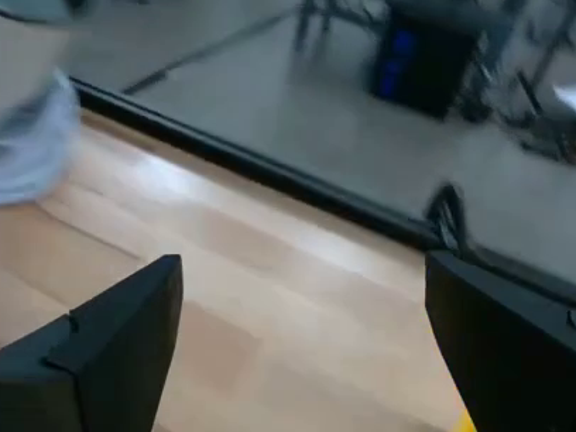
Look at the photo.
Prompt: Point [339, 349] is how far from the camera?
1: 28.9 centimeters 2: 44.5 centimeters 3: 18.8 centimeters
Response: 1

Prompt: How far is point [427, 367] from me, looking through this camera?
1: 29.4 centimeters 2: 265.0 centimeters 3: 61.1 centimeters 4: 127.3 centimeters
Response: 1

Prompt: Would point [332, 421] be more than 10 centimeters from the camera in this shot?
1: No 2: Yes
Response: 2

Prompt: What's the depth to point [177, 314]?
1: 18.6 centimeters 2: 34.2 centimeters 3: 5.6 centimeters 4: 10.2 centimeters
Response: 4

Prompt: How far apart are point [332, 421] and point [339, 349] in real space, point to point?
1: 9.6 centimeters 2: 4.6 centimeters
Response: 2

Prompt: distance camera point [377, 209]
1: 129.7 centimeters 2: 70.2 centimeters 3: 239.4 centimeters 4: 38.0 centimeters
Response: 4

